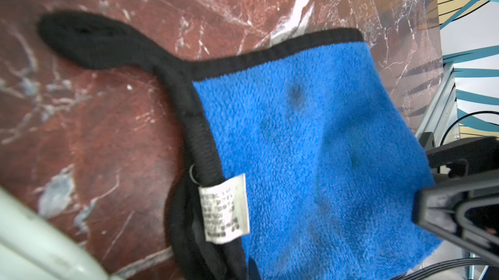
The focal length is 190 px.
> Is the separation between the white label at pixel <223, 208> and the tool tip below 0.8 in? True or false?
false
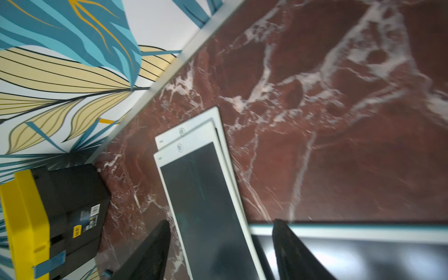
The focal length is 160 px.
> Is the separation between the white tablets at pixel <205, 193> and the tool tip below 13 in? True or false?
true
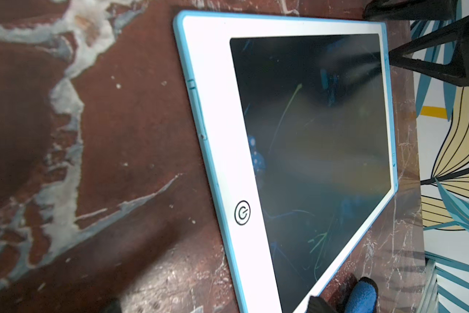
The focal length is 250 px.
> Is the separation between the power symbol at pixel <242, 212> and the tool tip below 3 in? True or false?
true
